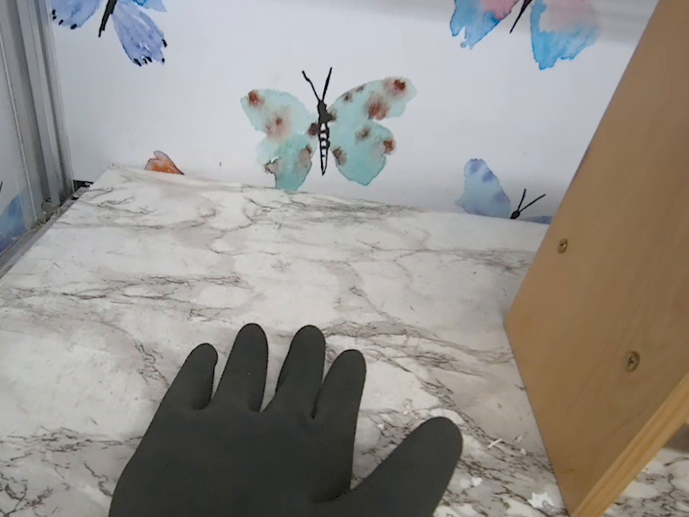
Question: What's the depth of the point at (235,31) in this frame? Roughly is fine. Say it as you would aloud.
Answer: forty-six centimetres

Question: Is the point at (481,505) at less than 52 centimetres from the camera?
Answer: yes

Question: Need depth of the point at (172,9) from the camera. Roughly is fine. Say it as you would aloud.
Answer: forty-five centimetres

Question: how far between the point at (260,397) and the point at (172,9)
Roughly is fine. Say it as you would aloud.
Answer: thirty-five centimetres

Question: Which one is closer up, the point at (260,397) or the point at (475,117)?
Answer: the point at (260,397)

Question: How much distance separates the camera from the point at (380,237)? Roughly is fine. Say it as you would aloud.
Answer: forty-six centimetres

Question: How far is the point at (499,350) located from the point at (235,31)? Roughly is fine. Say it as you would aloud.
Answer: thirty-three centimetres

